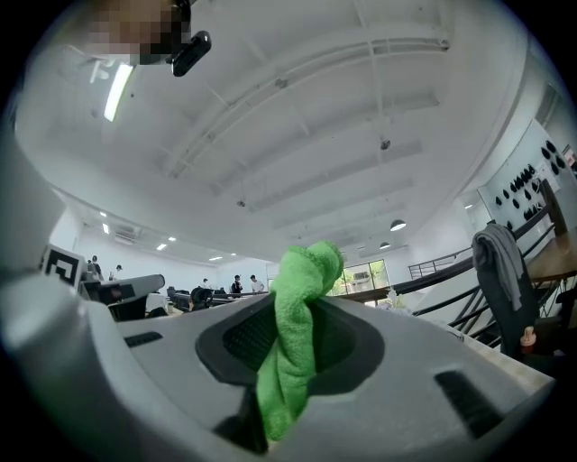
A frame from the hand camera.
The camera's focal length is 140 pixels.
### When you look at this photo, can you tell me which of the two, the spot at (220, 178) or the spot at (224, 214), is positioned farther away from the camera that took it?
spot at (224, 214)

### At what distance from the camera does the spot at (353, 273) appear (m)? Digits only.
5.50

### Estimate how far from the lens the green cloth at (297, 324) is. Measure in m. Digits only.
0.08

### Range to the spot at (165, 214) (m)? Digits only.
2.50

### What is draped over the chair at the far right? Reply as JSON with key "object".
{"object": "grey garment or cloth"}

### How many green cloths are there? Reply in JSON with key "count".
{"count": 1}

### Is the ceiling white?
Yes, it's white.

